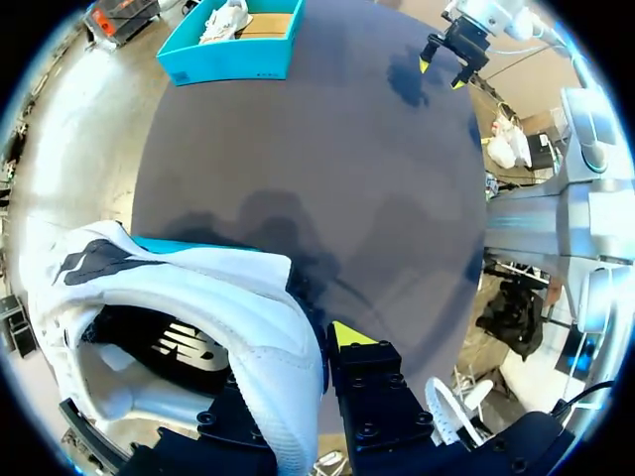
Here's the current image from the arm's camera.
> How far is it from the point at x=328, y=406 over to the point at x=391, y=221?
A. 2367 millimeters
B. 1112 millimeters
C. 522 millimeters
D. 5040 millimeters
C
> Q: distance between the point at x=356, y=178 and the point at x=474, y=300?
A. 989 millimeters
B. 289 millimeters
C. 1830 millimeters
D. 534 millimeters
D
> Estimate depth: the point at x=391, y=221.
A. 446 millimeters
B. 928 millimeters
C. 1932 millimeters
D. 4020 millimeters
A
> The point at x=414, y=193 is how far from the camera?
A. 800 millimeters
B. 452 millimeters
B
